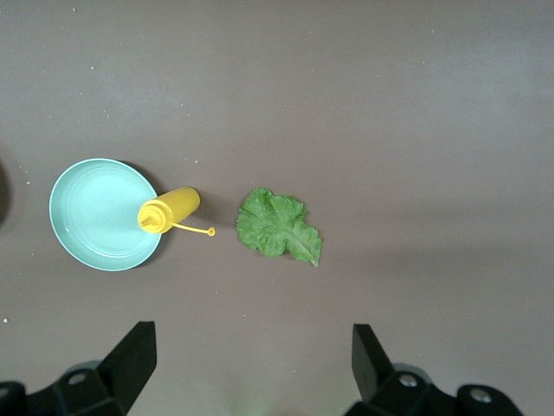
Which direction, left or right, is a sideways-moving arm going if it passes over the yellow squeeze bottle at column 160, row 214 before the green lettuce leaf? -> Right.
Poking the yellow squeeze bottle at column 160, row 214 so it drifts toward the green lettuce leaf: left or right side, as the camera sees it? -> Left.
